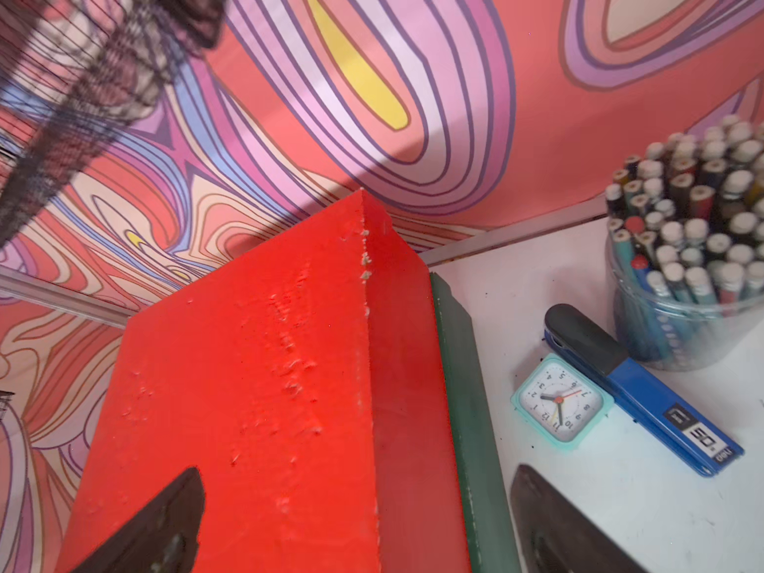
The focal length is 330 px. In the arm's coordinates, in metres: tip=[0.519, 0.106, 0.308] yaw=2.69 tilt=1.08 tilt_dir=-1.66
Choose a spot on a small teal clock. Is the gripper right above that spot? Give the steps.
Small teal clock: pixel (558, 400)
Going straight down, the gripper lands at: (440, 489)
Error right in the picture ~ 0.039 m
Error up in the picture ~ 0.068 m
Picture right, in the arm's axes = (cos(yaw), sin(yaw)) = (cos(2.69), sin(2.69)) = (-0.900, 0.436)
Picture up, in the arm's axes = (-sin(yaw), cos(yaw)) = (-0.436, -0.900)
Move = error right * picture right + error up * picture up = 0.039 * (-0.900, 0.436) + 0.068 * (-0.436, -0.900) = (-0.065, -0.044) m
New position = tip + move = (0.519, 0.106) + (-0.065, -0.044) = (0.454, 0.062) m
Length of the move = sqrt((-0.065)**2 + (-0.044)**2) = 0.078 m
Lined up (within 0.02 m)? 0.078 >= 0.02, so no
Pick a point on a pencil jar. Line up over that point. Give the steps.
Pencil jar: pixel (673, 334)
Going straight down, the gripper lands at: (440, 489)
Error right in the picture ~ 0.118 m
Error up in the picture ~ 0.086 m
Picture right, in the arm's axes = (cos(yaw), sin(yaw)) = (cos(2.69), sin(2.69)) = (-0.900, 0.436)
Picture up, in the arm's axes = (-sin(yaw), cos(yaw)) = (-0.436, -0.900)
Move = error right * picture right + error up * picture up = 0.118 * (-0.900, 0.436) + 0.086 * (-0.436, -0.900) = (-0.144, -0.026) m
New position = tip + move = (0.519, 0.106) + (-0.144, -0.026) = (0.375, 0.080) m
Length of the move = sqrt((-0.144)**2 + (-0.026)**2) = 0.146 m
Lined up already (within 0.02 m)? 0.146 >= 0.02, so no
